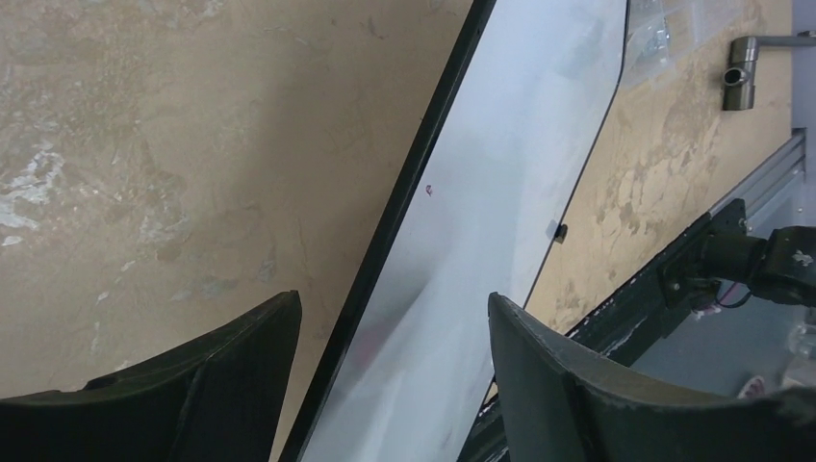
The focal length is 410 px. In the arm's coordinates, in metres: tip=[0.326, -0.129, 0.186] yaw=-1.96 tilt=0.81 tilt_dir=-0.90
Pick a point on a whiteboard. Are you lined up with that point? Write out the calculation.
Whiteboard: at (457, 206)
Spot straight below the gripper: (392, 302)
Error right in the picture ≈ 0.034 m
Error up in the picture ≈ 0.032 m
Picture right, in the arm's axes = (cos(yaw), sin(yaw)) = (cos(-1.96), sin(-1.96)) = (-0.379, -0.925)
Picture up, in the arm's axes = (-sin(yaw), cos(yaw)) = (0.925, -0.379)
Move = error right × picture right + error up × picture up = 0.034 × (-0.379, -0.925) + 0.032 × (0.925, -0.379) = (0.017, -0.044) m
Goal = tip + move = (0.326, -0.129) + (0.017, -0.044) = (0.343, -0.173) m
Length of the move = √(0.017² + (-0.044)²) = 0.047 m
Lined up (within 0.02 m)? 0.047 ≥ 0.02, so no
